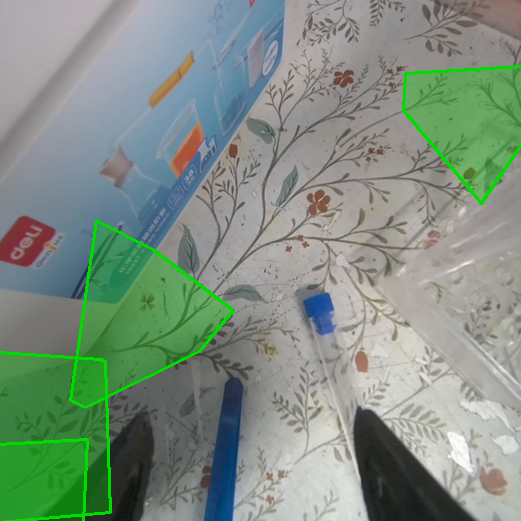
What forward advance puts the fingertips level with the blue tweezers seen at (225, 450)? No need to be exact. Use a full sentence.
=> Ignoring sideways offset, the blue tweezers seen at (225, 450) are ahead of the fingertips along the gripper's pointing direction by 3 cm.
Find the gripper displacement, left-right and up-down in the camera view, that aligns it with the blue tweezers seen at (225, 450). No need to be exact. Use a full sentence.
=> Before approaching the blue tweezers seen at (225, 450), the arm must first move 1 cm to the left and 6 cm down.
